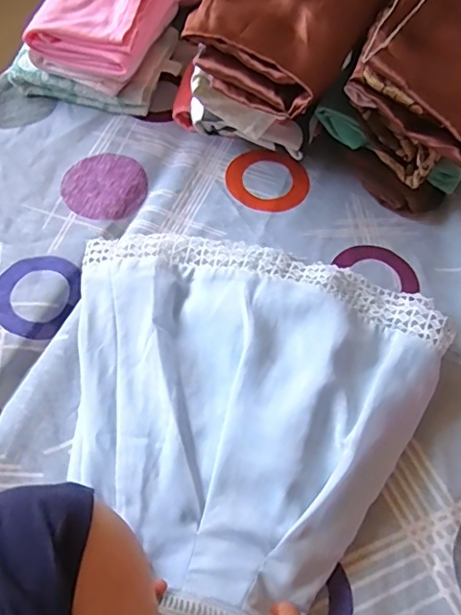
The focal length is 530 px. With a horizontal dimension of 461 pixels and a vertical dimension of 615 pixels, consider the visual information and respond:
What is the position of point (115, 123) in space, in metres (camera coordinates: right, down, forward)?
(-0.139, -0.223, 0.643)

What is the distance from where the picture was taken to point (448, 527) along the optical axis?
1.508 feet

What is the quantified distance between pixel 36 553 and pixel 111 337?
0.798 feet

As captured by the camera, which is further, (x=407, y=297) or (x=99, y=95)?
(x=99, y=95)

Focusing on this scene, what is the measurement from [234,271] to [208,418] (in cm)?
14.0

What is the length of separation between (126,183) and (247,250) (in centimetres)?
17.3

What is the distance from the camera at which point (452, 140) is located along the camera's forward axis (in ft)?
1.57

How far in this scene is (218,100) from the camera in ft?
1.76

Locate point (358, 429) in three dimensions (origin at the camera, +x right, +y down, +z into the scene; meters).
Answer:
(0.107, 0.101, 0.446)

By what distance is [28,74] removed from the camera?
0.63m

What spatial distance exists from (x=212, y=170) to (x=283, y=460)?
0.34m

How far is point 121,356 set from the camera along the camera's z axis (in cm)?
49.4

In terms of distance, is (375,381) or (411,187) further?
(411,187)

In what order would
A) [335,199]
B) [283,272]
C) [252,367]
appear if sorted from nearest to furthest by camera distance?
[252,367]
[283,272]
[335,199]

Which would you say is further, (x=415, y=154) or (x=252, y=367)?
(x=415, y=154)

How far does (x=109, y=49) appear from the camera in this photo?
22.12 inches

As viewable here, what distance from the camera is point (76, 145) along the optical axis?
627mm

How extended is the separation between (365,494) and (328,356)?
0.391ft

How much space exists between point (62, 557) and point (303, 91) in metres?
0.41

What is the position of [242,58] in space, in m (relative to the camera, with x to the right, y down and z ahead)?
(0.011, -0.227, 0.476)

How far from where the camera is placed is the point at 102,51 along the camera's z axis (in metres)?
0.57

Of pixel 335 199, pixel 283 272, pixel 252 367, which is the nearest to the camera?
pixel 252 367

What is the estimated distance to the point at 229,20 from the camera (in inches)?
19.08
